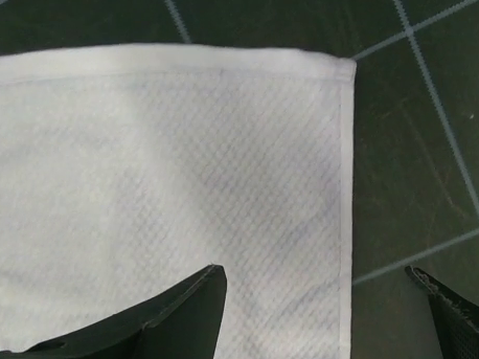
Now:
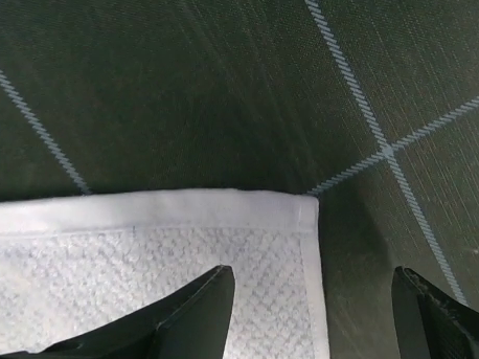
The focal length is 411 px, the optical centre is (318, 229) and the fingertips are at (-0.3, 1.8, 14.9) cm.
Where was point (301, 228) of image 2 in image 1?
[337, 90]
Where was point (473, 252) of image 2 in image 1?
[469, 117]
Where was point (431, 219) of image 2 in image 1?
[438, 87]
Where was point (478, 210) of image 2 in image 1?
[474, 82]
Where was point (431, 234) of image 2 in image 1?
[438, 100]
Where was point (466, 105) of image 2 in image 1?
out of view
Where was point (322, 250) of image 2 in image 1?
[355, 113]
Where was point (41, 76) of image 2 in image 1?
out of view
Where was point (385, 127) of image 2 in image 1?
[408, 11]
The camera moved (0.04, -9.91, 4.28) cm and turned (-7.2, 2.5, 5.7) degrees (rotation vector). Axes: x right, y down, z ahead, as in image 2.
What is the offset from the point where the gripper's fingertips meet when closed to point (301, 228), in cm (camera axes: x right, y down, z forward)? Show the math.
Match in image 1: (337, 90)
Lens distortion: small
Without the rotation = (337, 90) rotated by (7.2, -2.5, -5.7) degrees = (302, 29)
Parallax in y = 29 − 228 = -199 px
Pixels from centre = 29 − 229 = -200 px
Depth = (focal length × move down − pixels from centre × move ahead) / parallax = (411 × (-9.91) − (-200) × 4.28) / (-199) = (-4073.01 − (-856)) / (-199) = -3217.01 / (-199) = 16.2 cm
Right of the camera = (x − centre x) × depth / focal length = (301 − 318) × 16.2 / 411 = -0.7 cm
Down from the camera = (y − centre y) × depth / focal length = (228 − 229) × 16.2 / 411 = 0.0 cm
From the fingertips = (right, down, depth) − fingertips = (-0.7, 0.0, 16.2) − (-0.3, 1.8, 14.9) = (-0.4, -1.8, 1.3) cm
Would the fingertips close on that exact spot? no
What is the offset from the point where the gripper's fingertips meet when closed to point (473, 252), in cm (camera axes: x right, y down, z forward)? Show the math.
Match in image 1: (469, 117)
Lens distortion: small
Without the rotation = (469, 117) rotated by (7.2, -2.5, -5.7) degrees = (441, 47)
Parallax in y = 47 − 252 = -205 px
Pixels from centre = 47 − 229 = -182 px
Depth = (focal length × move down − pixels from centre × move ahead) / parallax = (411 × (-9.91) − (-182) × 4.28) / (-205) = (-4073.01 − (-778.96)) / (-205) = -3294.05 / (-205) = 16.1 cm
Right of the camera = (x − centre x) × depth / focal length = (473 − 318) × 16.1 / 411 = 6.1 cm
Down from the camera = (y − centre y) × depth / focal length = (252 − 229) × 16.1 / 411 = 0.9 cm
From the fingertips = (right, down, depth) − fingertips = (6.1, 0.9, 16.1) − (-0.3, 1.8, 14.9) = (6.4, -0.9, 1.2) cm
Would the fingertips close on that exact spot? no
